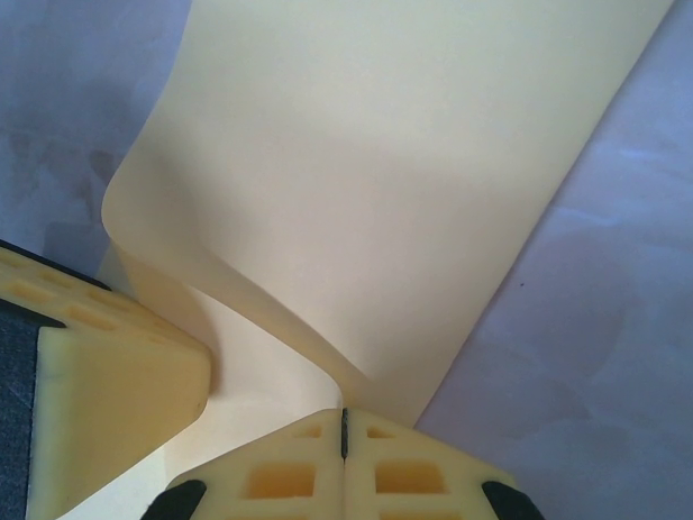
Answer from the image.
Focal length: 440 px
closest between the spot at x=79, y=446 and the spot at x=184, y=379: The spot at x=79, y=446
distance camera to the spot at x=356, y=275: 10 cm
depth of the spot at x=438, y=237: 9 cm
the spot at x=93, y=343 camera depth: 8 cm
